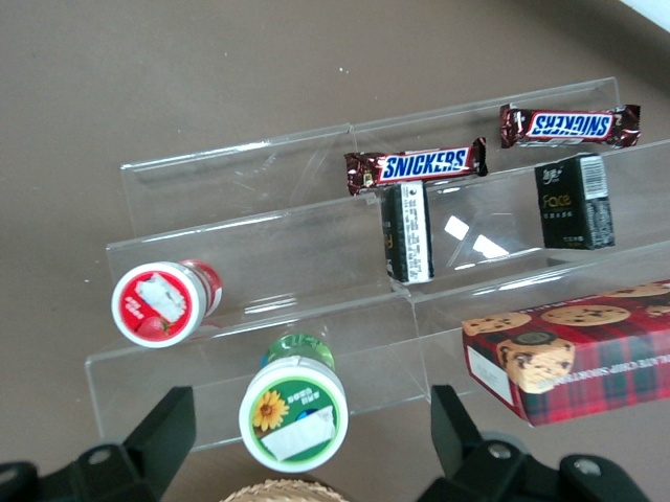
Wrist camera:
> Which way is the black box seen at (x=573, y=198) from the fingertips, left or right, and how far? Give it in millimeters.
right 189 millimeters
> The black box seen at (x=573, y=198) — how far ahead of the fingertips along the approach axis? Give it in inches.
6.6 inches
